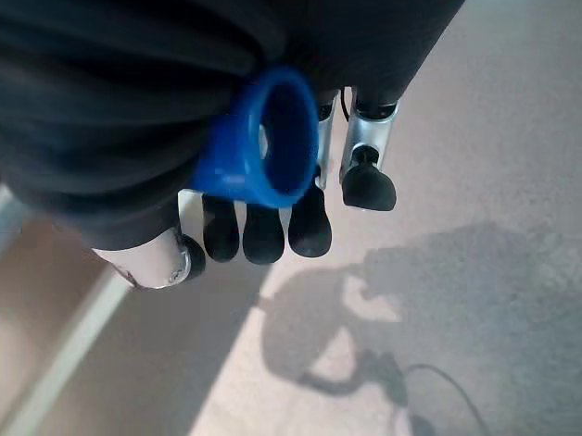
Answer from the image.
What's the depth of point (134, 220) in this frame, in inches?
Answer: 3.0
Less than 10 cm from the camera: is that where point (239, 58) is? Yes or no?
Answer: yes
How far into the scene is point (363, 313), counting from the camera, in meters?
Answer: 0.465
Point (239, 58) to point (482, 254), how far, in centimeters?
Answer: 50.1
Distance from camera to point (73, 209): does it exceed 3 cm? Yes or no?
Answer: yes
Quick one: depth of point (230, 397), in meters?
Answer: 0.451
